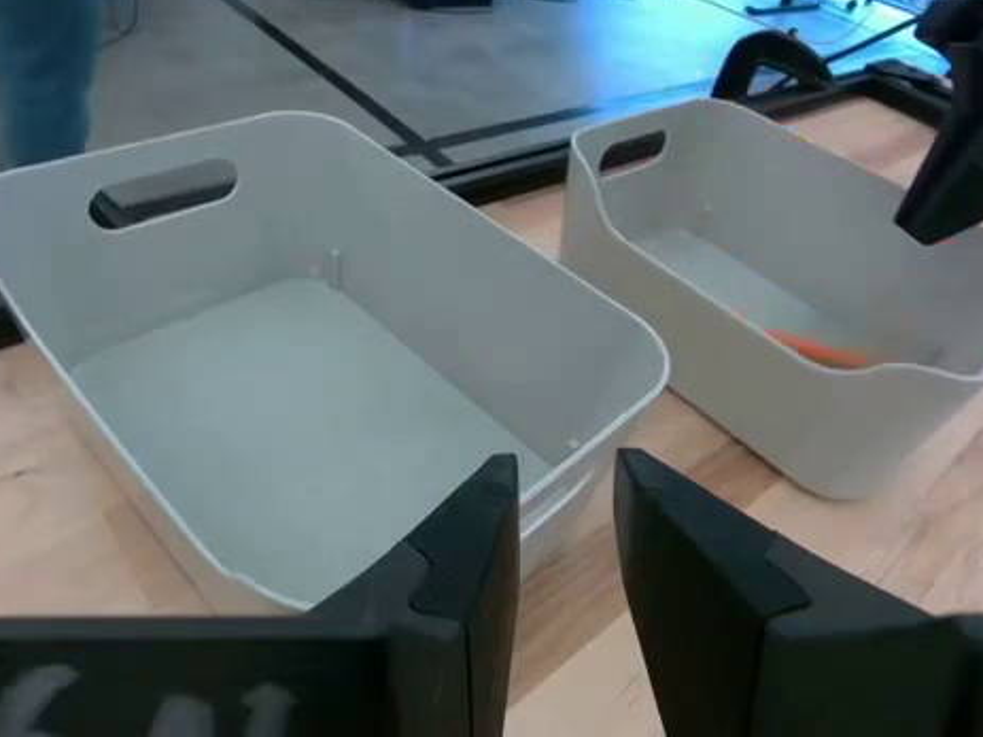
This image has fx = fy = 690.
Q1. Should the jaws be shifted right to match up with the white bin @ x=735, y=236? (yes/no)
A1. yes

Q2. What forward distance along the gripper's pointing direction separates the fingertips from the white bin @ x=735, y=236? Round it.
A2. around 0.30 m

